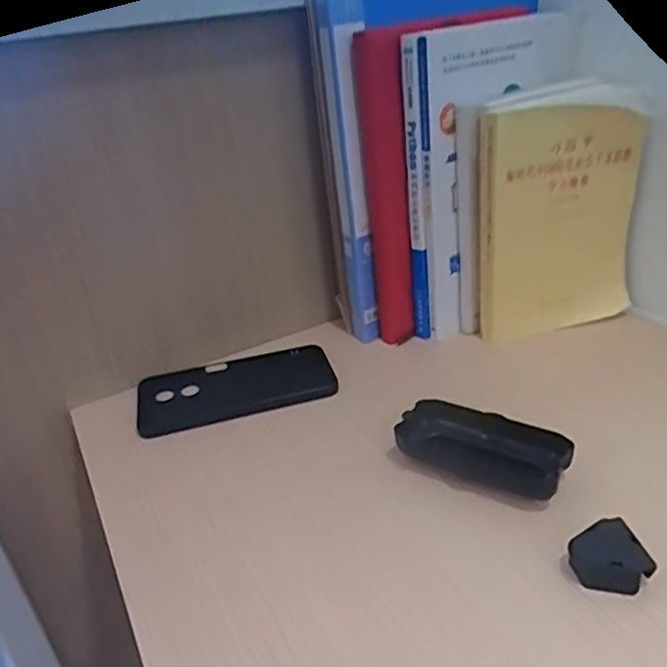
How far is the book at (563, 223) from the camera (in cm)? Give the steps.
Endpoints: (563, 106), (563, 328)
Real span ≈ 19.2 cm
Span in the image = 328 - 106 = 222 px
Focal length ≈ 620 px
Distance = focal length · real span / span in the image = 620 · 19.2 / 222 = 53.6 cm
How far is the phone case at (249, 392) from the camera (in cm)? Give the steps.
Endpoints: (137, 412), (332, 366)
Real span ≈ 17.3 cm
Span in the image = √((332 - 137)² + (412 - 366)²) = 200 px
Distance = focal length · real span / span in the image = 620 · 17.3 / 200 = 53.6 cm
